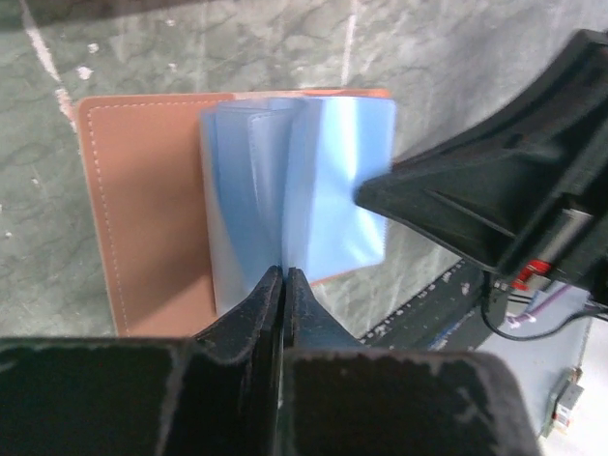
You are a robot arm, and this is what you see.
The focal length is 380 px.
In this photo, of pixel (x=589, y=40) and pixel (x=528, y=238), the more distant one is pixel (x=528, y=238).
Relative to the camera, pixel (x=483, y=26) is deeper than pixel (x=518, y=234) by 9 cm.
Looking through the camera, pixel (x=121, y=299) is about 15 cm away.
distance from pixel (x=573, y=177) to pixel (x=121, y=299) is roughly 19 cm
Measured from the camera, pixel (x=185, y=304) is 17 cm away.
